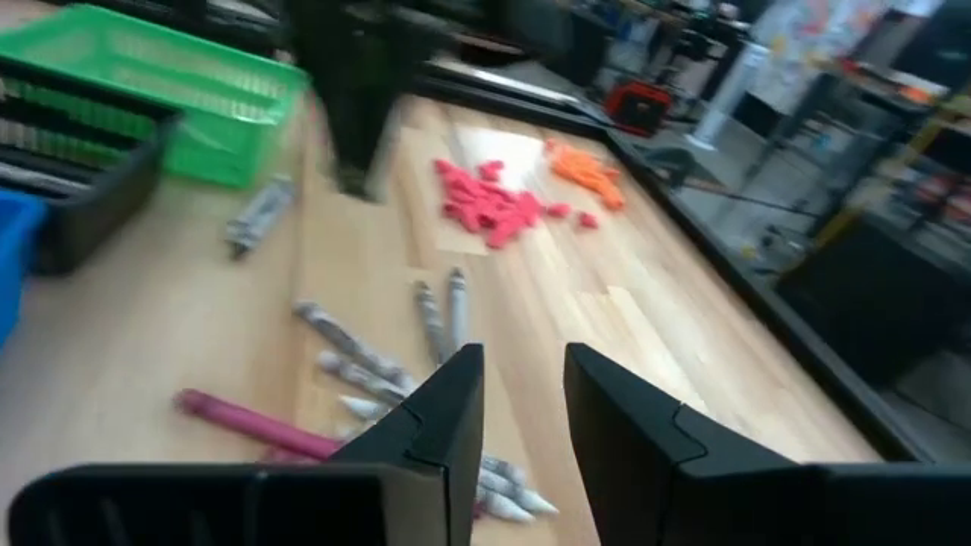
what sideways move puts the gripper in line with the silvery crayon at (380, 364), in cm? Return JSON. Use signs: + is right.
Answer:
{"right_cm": -6.3}
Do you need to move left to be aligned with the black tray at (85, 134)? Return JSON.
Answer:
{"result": true}
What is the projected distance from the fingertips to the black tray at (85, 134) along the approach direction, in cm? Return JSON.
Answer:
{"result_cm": 19.2}
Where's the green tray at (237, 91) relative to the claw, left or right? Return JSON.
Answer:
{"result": "left"}
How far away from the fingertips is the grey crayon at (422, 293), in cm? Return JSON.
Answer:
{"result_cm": 19.8}
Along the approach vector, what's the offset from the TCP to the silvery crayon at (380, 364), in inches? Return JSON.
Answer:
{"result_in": 4.7}
